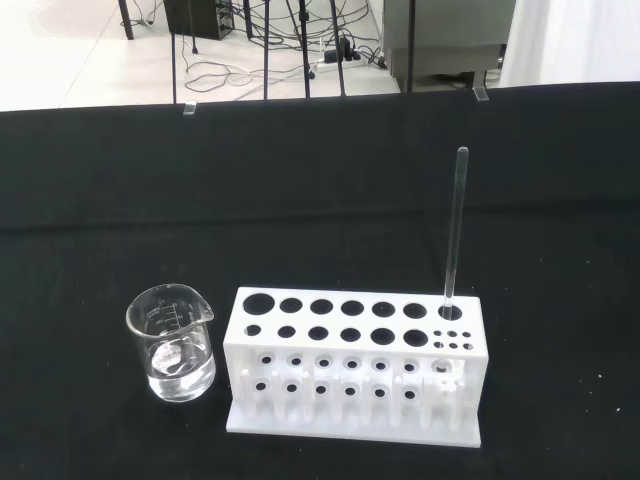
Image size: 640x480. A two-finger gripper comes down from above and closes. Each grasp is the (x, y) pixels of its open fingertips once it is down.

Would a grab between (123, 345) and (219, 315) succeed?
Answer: Yes

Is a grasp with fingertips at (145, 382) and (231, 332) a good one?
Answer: No

